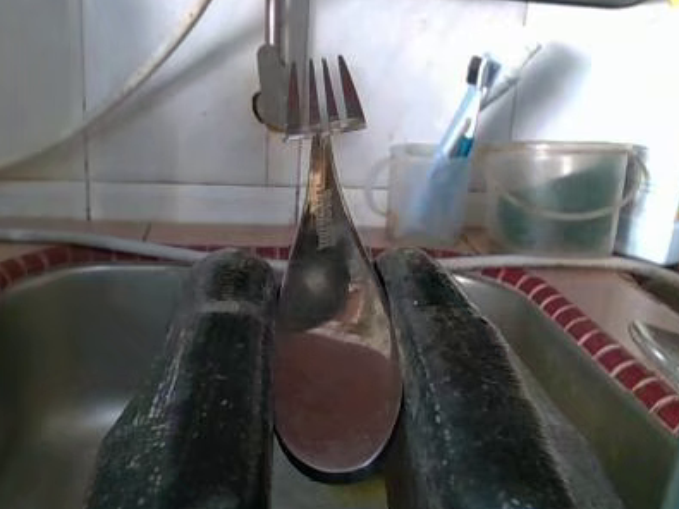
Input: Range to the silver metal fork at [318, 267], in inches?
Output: 4.1 inches
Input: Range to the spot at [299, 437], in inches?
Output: 3.2 inches
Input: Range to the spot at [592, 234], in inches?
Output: 22.2 inches
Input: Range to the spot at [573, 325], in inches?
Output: 19.0 inches
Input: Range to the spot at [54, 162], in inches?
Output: 23.3 inches
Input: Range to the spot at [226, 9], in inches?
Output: 22.6 inches
